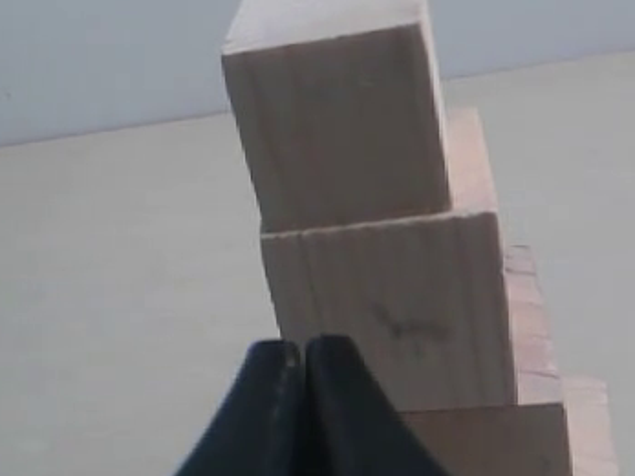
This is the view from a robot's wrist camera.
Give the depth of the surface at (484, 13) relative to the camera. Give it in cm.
Approx. 66.4 cm.

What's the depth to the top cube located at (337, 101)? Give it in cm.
Approx. 16.6 cm.

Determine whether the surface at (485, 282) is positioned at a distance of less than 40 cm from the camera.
Yes.

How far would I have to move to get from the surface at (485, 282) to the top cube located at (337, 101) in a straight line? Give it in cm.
Approx. 4.8 cm.

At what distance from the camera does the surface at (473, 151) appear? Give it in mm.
Approx. 196 mm.

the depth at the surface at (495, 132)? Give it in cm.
Approx. 60.3 cm.

